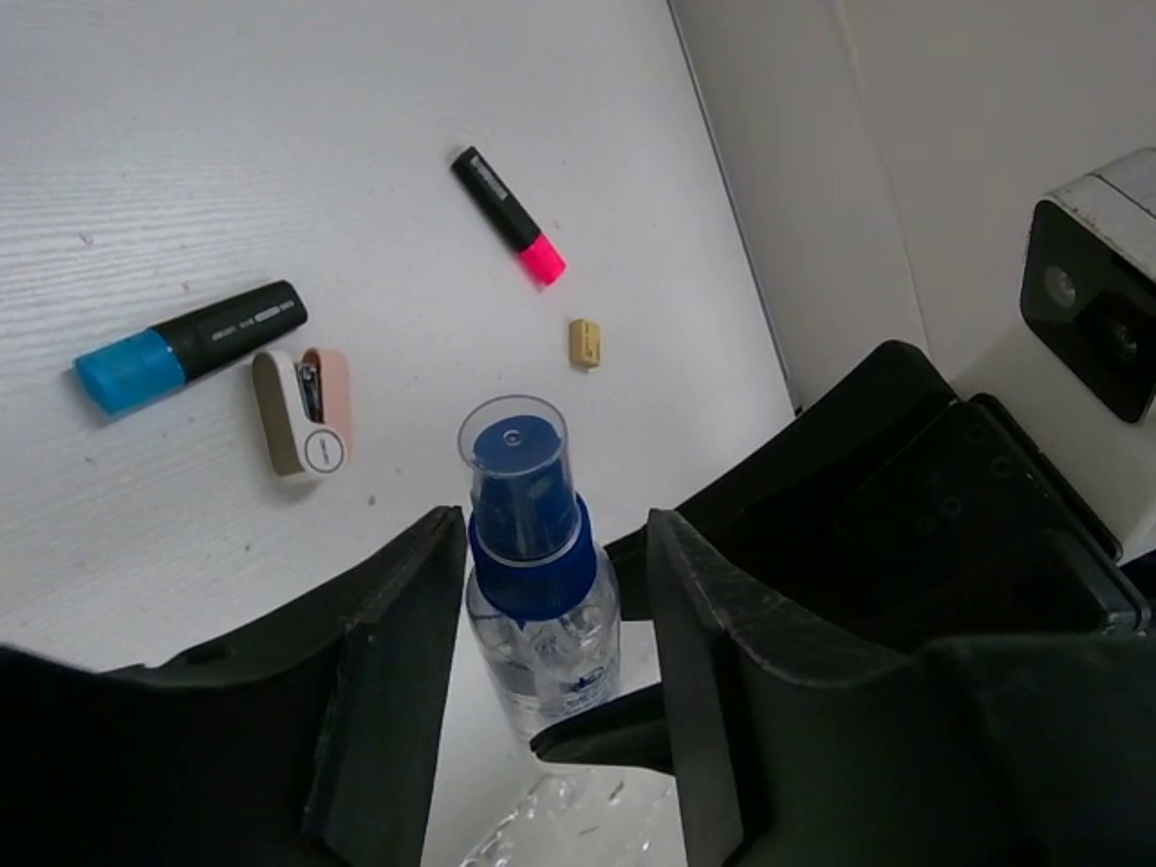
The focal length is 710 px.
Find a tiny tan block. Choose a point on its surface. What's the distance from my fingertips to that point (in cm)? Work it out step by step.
Where the fingertips would meet: pixel (555, 520), depth ≈ 14.9 cm
Tiny tan block: pixel (584, 333), depth ≈ 52.9 cm
Ahead = object depth - fingertip depth = 52.9 - 14.9 = 38.0 cm
Right of the fingertips ≈ 0.7 cm
Down from the fingertips ≈ -9.9 cm
Distance = √(ahead² + right² + down²) = √(38.0² + 0.7² + (-9.9)²) = 39.3 cm
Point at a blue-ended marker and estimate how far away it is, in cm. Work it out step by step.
Location: (154, 362)
Edges: (86, 391), (301, 302)
Size in pixels = √((301 - 86)² + (391 - 302)²) = 233 px
True size ≈ 10.3 cm
Distance = focal length · true size / size in pixels = 710 · 10.3 / 233 = 31.4 cm
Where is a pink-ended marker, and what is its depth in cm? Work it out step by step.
Location: (479, 179)
Edges: (461, 155), (557, 279)
Size in pixels = √((557 - 461)² + (279 - 155)²) = 157 px
True size ≈ 10.4 cm
Distance = focal length · true size / size in pixels = 710 · 10.4 / 157 = 47.0 cm
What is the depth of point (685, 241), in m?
0.691
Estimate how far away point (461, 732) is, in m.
0.400
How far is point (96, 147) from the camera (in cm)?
30.0
